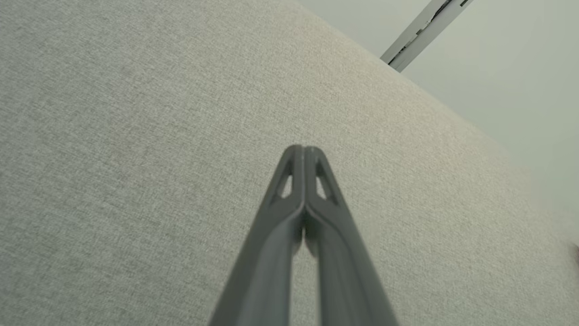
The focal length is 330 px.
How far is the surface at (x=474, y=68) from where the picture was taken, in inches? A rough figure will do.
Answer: 34
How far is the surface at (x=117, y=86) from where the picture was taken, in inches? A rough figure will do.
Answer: 8
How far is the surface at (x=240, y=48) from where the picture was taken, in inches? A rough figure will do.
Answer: 12
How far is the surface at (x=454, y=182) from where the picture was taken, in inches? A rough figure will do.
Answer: 14
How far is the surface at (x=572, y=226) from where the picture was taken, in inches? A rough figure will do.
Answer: 21
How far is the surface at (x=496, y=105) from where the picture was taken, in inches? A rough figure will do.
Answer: 36
